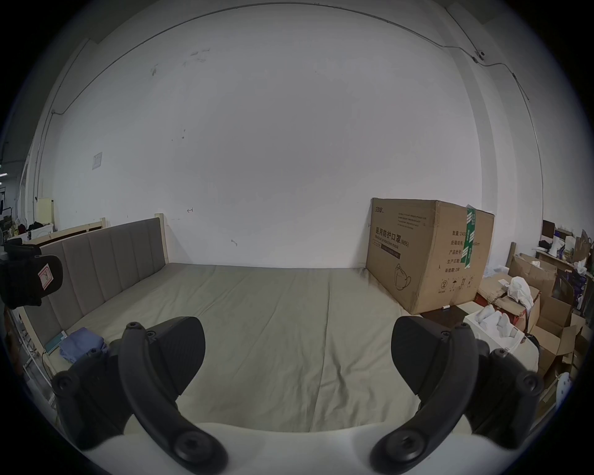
Input: Camera-to-point at (191, 288) range? (Unit: cm) Roughly is fine.
Output: 79 cm.
Input: Quick one: depth of the point at (187, 134)? (Unit: cm) Roughly is fine.
Output: 95 cm.
Input: Depth reading at the point at (195, 237)? (Unit: cm) Roughly is fine.
Output: 111 cm.
Input: Please report the distance between the lens and the point at (224, 158). (Unit: cm) Roughly is fine.
Output: 101 cm.
Input: Say the depth of the point at (379, 325). (Unit: cm) Roughly is fine.
Output: 57 cm.
